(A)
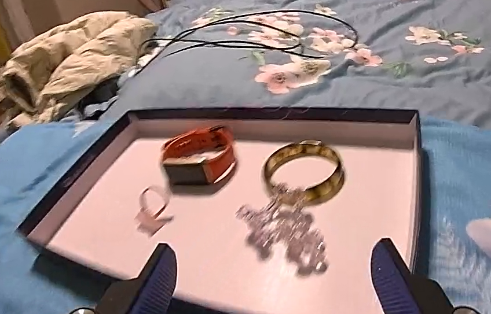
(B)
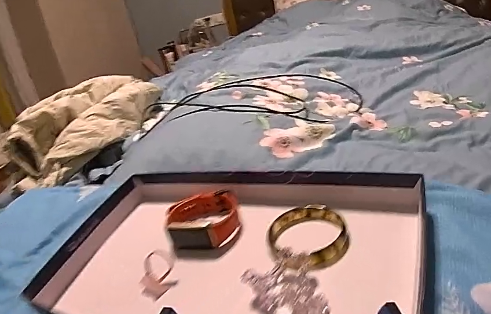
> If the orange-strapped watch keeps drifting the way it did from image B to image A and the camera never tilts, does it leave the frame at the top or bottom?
top
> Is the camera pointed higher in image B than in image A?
yes
